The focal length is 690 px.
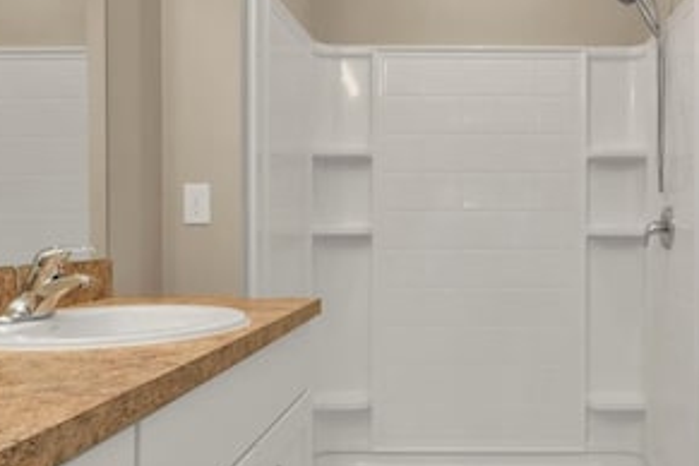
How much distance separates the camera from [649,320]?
266cm

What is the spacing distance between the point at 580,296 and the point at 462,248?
536 millimetres

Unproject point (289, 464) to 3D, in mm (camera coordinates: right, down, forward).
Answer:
(-115, 487, 1507)

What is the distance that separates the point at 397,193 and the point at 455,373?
796mm

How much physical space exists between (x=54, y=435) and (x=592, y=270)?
2496 millimetres

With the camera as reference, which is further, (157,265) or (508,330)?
(508,330)

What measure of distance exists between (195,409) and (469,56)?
2.21 m

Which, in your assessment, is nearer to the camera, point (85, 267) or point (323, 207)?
point (85, 267)

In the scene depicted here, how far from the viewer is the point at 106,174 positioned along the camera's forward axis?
72.0 inches

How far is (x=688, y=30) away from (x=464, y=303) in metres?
1.38

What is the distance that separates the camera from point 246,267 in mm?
2093

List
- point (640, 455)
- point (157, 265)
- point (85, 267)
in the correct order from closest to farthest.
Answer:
1. point (85, 267)
2. point (157, 265)
3. point (640, 455)

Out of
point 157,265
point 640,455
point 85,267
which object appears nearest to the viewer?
point 85,267

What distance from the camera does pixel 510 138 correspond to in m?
2.84

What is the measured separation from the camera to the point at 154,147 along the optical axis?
2.05 m

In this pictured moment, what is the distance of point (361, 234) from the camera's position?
9.58 feet

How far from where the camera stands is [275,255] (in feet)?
7.49

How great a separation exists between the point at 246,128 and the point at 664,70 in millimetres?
1523

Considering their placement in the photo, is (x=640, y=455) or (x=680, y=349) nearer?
(x=680, y=349)

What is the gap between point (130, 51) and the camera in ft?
6.33

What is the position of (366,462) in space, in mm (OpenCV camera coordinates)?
(86, 928, 2848)

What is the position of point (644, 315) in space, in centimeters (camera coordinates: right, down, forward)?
(124, 35, 274)

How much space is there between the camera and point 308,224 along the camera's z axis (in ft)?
9.11
